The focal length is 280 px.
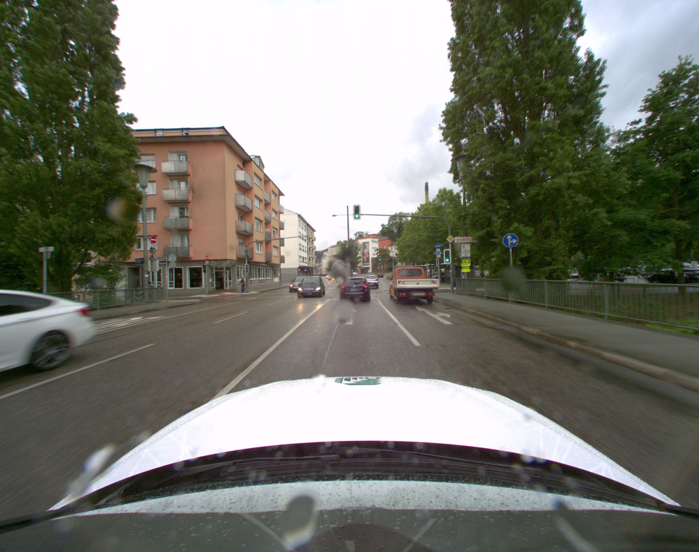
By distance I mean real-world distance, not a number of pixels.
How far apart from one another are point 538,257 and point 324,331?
546 inches

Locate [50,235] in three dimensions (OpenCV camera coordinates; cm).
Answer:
(-1715, -233, 1631)

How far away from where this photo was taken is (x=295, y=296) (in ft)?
75.1

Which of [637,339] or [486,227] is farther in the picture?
[486,227]

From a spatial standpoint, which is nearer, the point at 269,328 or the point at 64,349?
the point at 64,349

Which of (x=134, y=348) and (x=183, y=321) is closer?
(x=134, y=348)

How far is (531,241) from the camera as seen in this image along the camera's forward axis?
14.8 meters

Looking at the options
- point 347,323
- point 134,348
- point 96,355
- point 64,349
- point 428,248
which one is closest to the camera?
point 64,349

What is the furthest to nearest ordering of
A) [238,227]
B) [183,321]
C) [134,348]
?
[238,227] > [183,321] > [134,348]

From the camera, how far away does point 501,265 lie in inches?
653

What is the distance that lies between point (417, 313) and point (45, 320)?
960cm

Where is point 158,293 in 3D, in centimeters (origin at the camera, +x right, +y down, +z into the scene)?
(-1296, 113, 1925)

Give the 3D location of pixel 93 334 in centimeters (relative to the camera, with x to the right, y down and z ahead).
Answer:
(-532, 120, 595)

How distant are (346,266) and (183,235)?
1822 cm

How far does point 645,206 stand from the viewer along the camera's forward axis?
17.7 metres

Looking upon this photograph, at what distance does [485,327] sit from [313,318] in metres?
5.48

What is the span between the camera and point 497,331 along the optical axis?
717cm

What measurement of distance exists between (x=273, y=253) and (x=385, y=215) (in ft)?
91.2

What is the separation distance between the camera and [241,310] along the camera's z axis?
13.3 metres

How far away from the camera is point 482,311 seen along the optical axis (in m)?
9.74

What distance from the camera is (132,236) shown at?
67.3ft

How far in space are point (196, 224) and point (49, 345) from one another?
27499mm

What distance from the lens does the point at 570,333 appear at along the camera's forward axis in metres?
6.10
